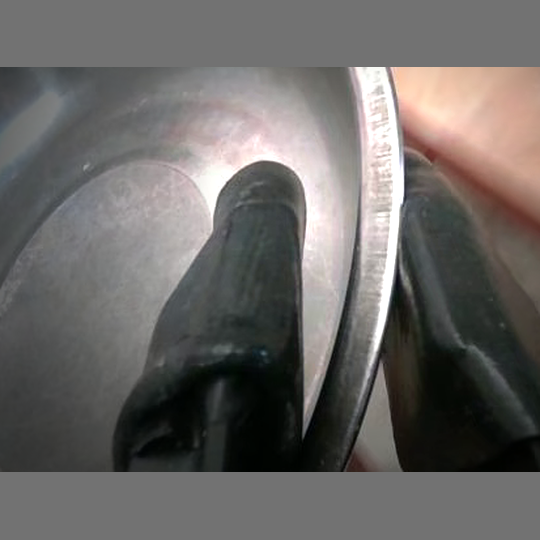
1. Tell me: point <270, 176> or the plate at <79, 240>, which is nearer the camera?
point <270, 176>
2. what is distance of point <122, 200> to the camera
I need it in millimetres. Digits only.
162
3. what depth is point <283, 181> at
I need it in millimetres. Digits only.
82
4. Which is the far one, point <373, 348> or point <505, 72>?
point <505, 72>
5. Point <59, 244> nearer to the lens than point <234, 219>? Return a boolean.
False
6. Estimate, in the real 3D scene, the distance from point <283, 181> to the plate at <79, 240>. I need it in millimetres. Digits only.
104
